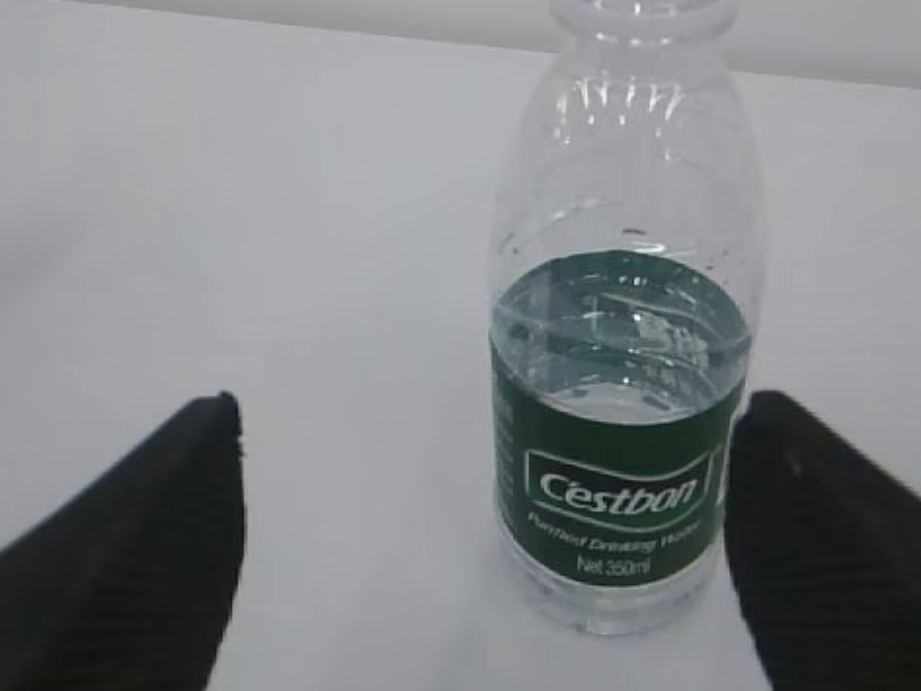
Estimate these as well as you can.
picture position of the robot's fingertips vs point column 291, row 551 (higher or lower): higher
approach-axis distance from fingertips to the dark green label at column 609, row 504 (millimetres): 67
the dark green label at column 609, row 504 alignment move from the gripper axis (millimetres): 30 to the right / 70 down
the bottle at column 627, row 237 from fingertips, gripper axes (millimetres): 38 to the right / 24 down / 107 forward
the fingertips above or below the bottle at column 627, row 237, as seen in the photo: below
